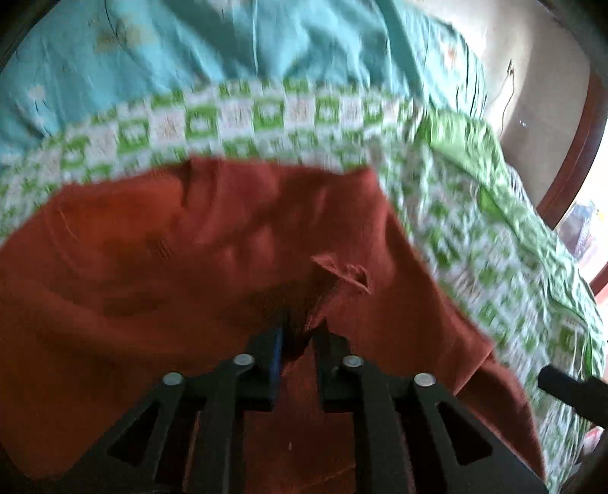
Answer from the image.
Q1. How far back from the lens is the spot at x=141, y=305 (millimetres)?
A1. About 134 mm from the camera.

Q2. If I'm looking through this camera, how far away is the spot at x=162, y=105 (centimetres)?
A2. Close to 19.4 cm.

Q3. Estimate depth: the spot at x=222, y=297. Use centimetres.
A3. It's 15.0 cm away.

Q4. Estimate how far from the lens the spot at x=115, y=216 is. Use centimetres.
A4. 15.2 cm, roughly.

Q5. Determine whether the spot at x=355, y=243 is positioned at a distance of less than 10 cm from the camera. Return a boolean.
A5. false

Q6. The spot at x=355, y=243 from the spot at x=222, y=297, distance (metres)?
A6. Roughly 0.101 m in a straight line.

